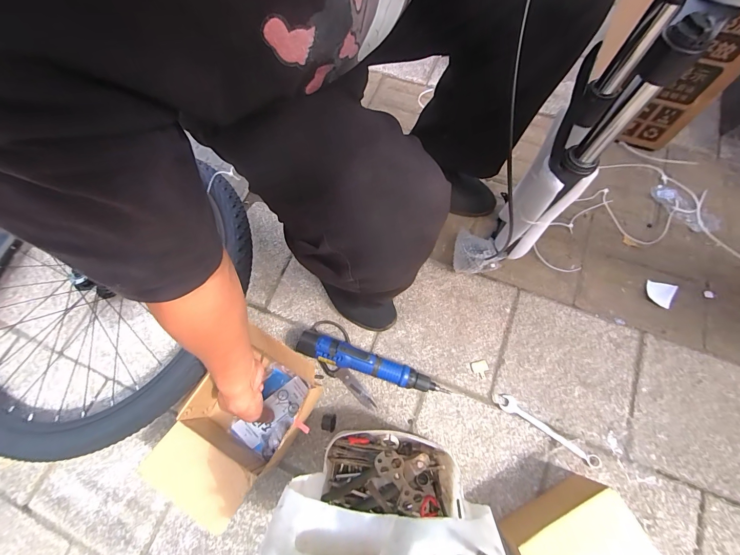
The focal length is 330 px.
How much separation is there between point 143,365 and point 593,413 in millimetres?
907

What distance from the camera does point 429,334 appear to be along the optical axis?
68.7 cm

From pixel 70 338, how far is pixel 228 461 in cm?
48.1

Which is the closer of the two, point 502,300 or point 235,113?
point 235,113

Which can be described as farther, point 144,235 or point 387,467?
point 387,467

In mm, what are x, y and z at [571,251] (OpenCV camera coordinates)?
(455, -58, 737)

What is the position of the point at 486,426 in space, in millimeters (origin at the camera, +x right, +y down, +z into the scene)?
(220, 283, 619)

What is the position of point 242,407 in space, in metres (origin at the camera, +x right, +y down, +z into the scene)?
(-0.202, 0.206, 0.515)

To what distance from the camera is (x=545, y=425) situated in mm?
612

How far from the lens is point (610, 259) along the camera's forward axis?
728 mm

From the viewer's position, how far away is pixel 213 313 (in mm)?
365

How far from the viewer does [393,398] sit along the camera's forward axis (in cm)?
64.7

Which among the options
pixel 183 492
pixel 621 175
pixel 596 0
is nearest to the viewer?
pixel 596 0

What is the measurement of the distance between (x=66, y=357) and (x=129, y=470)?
281mm

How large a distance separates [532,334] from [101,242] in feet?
2.303

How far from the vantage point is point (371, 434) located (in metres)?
0.592

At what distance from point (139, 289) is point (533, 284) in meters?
0.700

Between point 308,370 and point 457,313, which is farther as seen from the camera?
point 457,313

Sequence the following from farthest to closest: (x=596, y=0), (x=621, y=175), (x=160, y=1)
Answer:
1. (x=621, y=175)
2. (x=596, y=0)
3. (x=160, y=1)

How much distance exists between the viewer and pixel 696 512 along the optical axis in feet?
1.827

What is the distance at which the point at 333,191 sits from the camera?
261mm

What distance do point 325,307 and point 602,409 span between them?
57.6 centimetres

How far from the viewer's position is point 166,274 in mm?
280
